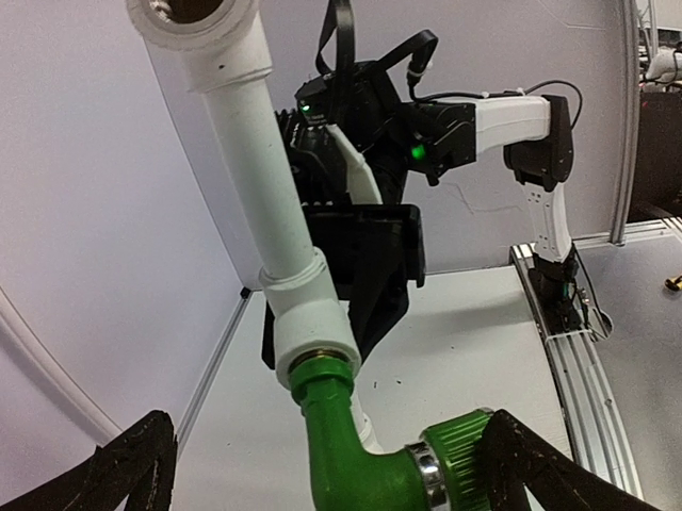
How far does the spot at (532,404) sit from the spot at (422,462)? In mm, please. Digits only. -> 562
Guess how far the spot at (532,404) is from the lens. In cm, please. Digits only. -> 51.8
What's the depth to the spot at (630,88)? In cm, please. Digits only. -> 54.5
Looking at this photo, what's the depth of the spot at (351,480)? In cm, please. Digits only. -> 10.0
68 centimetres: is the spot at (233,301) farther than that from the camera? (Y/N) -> Y
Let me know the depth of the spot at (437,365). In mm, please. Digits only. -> 652
